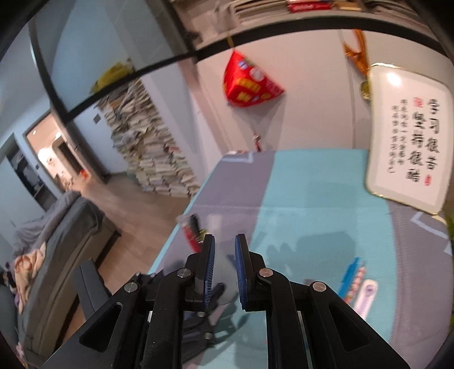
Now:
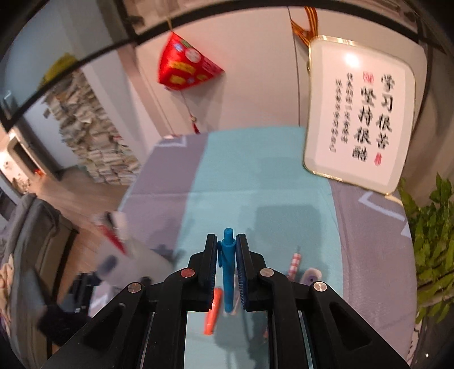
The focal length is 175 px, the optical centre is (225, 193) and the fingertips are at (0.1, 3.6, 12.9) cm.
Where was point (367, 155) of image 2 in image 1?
[419, 176]
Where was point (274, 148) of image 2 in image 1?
[338, 169]
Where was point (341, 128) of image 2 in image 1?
[397, 151]
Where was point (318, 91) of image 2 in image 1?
[378, 117]
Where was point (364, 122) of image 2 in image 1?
[416, 145]
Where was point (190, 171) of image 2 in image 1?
[260, 186]
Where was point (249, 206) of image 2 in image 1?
[316, 223]
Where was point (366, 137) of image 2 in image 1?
[418, 160]
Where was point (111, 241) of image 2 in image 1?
[190, 244]
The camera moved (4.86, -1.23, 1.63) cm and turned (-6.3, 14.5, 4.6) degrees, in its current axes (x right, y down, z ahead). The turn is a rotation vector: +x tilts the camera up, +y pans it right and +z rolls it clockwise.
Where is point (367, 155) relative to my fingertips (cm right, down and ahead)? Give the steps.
In image 1: (419, 176)
Lens distortion: too large to triangulate
Depth by eye: about 20.9 cm
Right of the camera: about 23.0 cm
Down from the camera: about -6.3 cm
From the fingertips = (right, down, depth) - fingertips = (23.0, -6.3, 20.9) - (0.1, 3.6, 12.9) = (22.9, -9.9, 8.0) cm
Is that point where the fingertips would close? no
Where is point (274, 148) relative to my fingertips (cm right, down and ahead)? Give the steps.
In image 1: (338, 169)
Lens distortion: too large to triangulate
Depth by eye: about 34.3 cm
Right of the camera: about 10.1 cm
Down from the camera: about -9.4 cm
From the fingertips = (right, down, depth) - fingertips = (10.1, -9.4, 34.3) - (0.1, 3.6, 12.9) = (10.0, -13.0, 21.4) cm
Is that point where the fingertips would close? no
